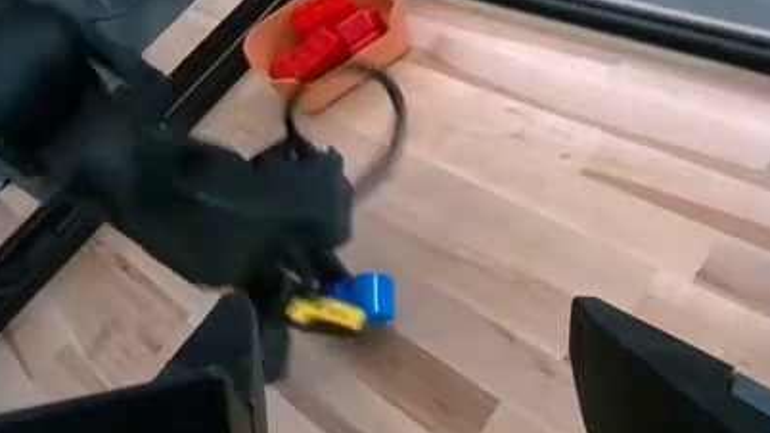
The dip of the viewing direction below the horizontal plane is 51 degrees.
